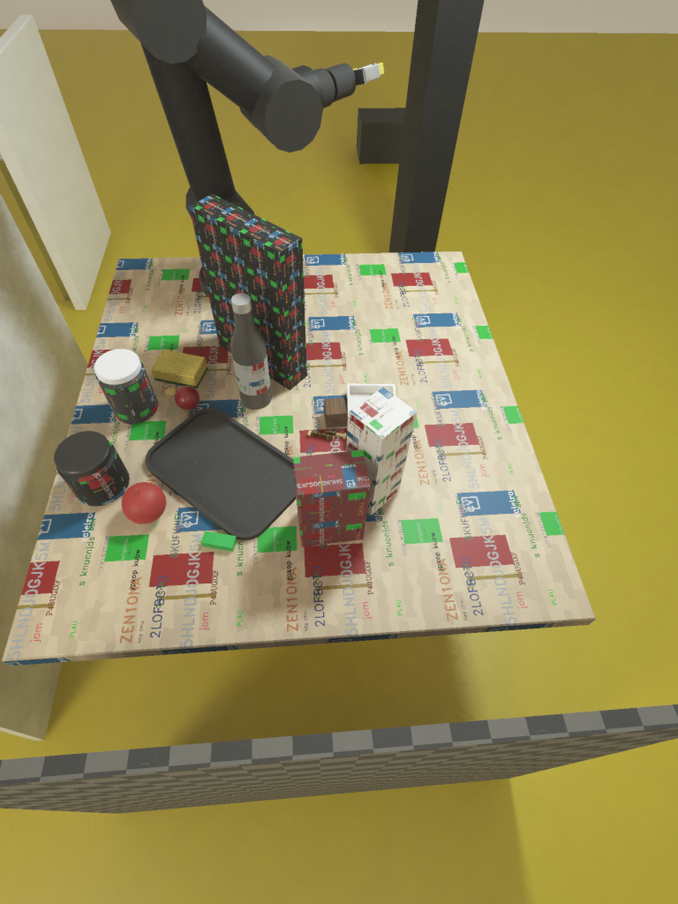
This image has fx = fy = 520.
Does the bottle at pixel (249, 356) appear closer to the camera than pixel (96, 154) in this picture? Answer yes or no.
yes
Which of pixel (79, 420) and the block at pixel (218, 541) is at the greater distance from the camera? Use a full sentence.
For pixel (79, 420) versus the block at pixel (218, 541), the deeper object is pixel (79, 420).
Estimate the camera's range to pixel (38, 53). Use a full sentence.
Seen from the camera, pixel (38, 53) lies at a depth of 176.2 cm.
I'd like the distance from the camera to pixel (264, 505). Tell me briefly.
The picture puts pixel (264, 505) at a depth of 85.4 cm.
